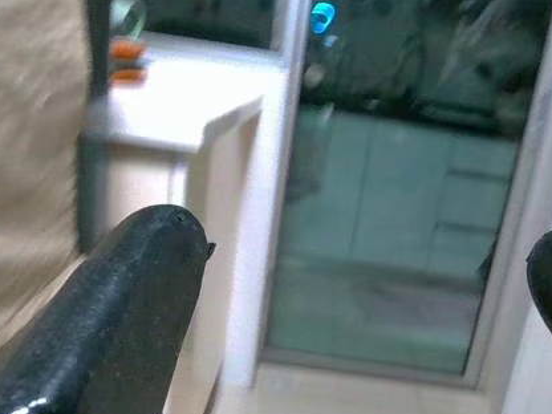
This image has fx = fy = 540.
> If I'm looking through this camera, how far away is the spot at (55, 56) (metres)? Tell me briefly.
The range from the camera to the spot at (55, 56) is 0.420 metres.
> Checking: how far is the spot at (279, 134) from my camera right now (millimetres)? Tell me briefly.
From the lens, the spot at (279, 134) is about 1131 millimetres away.
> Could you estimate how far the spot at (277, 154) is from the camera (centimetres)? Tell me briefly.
The spot at (277, 154) sits 114.1 centimetres from the camera.
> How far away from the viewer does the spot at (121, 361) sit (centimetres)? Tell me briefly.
From where the picture was taken, the spot at (121, 361) is about 6.9 centimetres away.
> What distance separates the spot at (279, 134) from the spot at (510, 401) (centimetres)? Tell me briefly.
The real-world distance between the spot at (279, 134) and the spot at (510, 401) is approximately 80.1 centimetres.
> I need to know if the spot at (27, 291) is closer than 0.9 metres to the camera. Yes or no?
yes
